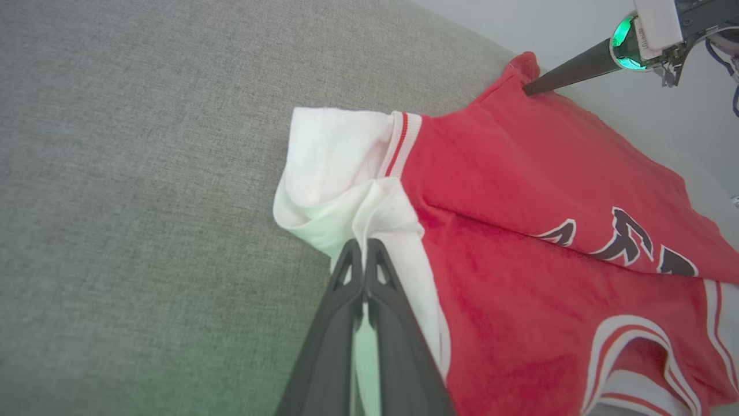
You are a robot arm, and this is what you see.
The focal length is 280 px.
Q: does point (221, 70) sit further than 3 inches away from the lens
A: yep
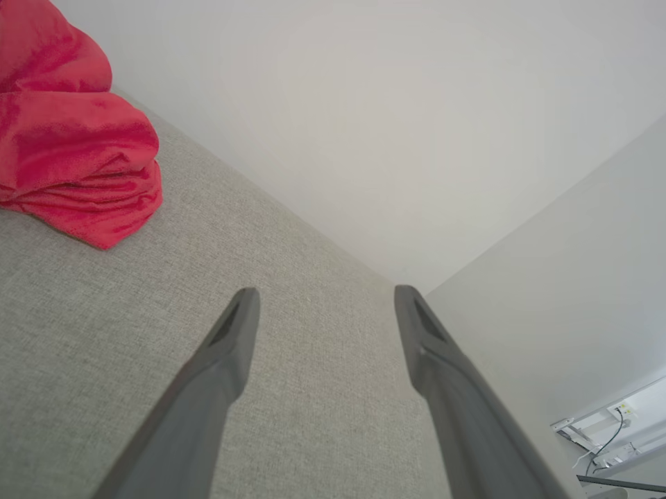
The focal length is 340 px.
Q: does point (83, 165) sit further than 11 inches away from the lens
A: nope
